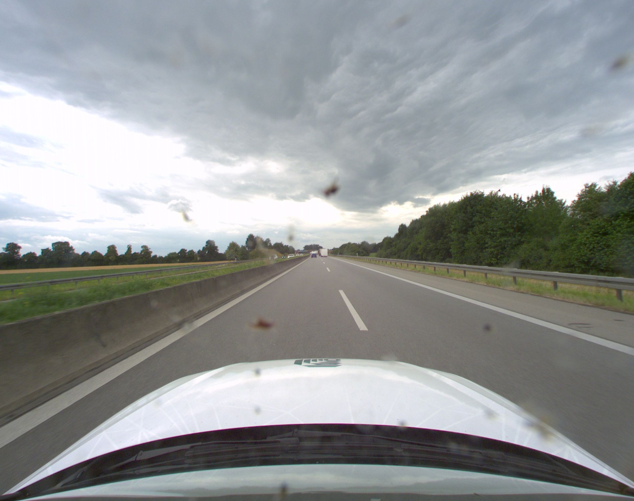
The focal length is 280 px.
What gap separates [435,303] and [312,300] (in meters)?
3.61

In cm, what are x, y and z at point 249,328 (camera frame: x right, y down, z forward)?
(-138, 155, 567)

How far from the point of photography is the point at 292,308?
7820 mm

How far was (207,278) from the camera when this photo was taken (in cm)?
856

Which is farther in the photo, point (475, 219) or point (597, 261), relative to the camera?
point (475, 219)

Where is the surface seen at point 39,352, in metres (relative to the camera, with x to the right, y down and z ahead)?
(-3.28, 1.18, 3.30)

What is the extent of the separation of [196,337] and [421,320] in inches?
180

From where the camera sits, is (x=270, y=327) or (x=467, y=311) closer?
(x=270, y=327)

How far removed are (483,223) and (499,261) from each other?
7.51m

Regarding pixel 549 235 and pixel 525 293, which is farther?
pixel 549 235

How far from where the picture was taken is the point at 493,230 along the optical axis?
5133cm

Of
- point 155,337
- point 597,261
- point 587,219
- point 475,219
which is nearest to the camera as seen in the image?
point 155,337

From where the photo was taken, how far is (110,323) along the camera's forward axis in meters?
4.42

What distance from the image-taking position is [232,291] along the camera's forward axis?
10.3 metres

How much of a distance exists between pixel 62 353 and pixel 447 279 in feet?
48.6

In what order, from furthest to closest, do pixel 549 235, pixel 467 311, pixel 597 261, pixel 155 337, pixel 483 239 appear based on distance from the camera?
pixel 483 239
pixel 549 235
pixel 597 261
pixel 467 311
pixel 155 337

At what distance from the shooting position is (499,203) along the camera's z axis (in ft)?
174

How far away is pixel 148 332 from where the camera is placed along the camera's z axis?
5.13m

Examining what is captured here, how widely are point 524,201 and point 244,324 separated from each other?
5415cm

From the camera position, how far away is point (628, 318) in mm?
6078

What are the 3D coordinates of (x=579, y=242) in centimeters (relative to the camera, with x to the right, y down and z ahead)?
(2871, -85, 3151)

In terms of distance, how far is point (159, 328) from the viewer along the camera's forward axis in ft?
17.9

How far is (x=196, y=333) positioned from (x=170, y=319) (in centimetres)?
94
